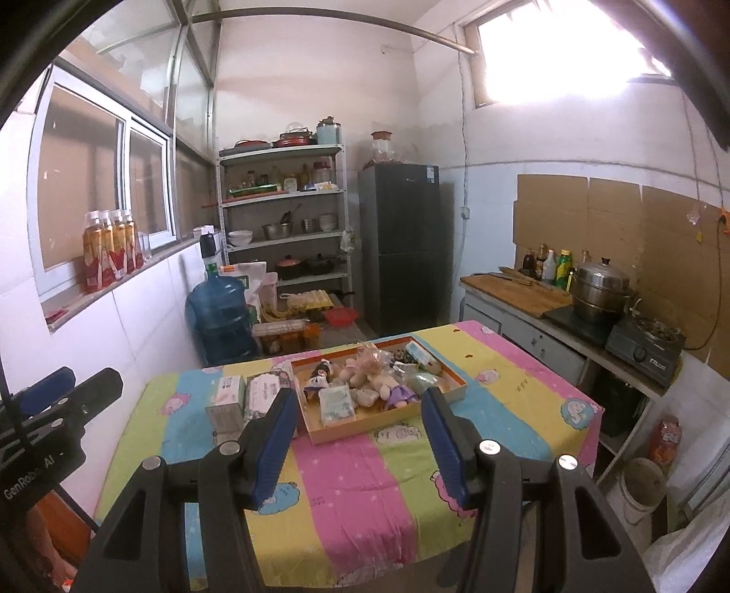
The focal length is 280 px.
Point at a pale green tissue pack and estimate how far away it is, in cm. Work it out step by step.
Location: (336, 403)
Edge pixels: (320, 407), (352, 399)
Size in the image = √((352 − 320)² + (407 − 399)²) = 33 px
Actual size ≈ 5.7 cm
Depth = focal length × actual size / size in the image = 280 × 5.7 / 33 = 48.4 cm
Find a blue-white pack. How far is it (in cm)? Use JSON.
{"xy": [417, 352], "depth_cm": 56.2}
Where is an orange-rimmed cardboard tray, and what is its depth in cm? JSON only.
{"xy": [459, 380], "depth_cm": 51.3}
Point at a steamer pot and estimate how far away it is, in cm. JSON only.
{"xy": [595, 290], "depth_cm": 78.9}
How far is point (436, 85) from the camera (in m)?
1.880
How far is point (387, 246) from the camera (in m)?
2.151
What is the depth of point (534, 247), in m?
1.478
